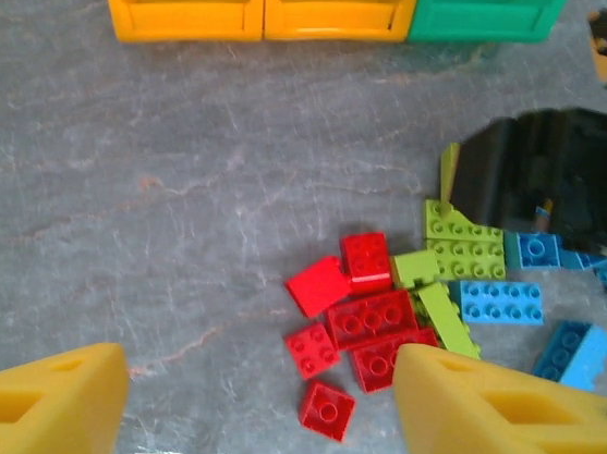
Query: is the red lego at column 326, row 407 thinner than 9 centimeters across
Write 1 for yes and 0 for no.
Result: 1
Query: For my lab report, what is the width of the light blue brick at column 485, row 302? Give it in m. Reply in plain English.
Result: The light blue brick at column 485, row 302 is approximately 0.031 meters in width.
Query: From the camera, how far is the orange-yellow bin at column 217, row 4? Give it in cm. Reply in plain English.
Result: The orange-yellow bin at column 217, row 4 lies at roughly 33.8 centimeters from the camera.
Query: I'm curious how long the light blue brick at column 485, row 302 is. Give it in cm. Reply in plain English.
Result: Physically, the light blue brick at column 485, row 302 is about 6.8 centimeters in length.
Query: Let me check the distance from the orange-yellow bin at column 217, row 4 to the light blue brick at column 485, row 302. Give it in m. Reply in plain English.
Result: The distance from the orange-yellow bin at column 217, row 4 to the light blue brick at column 485, row 302 is 0.314 meters.
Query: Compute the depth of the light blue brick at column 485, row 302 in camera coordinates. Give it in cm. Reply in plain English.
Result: The light blue brick at column 485, row 302 has a depth from the camera of 33.1 centimeters.
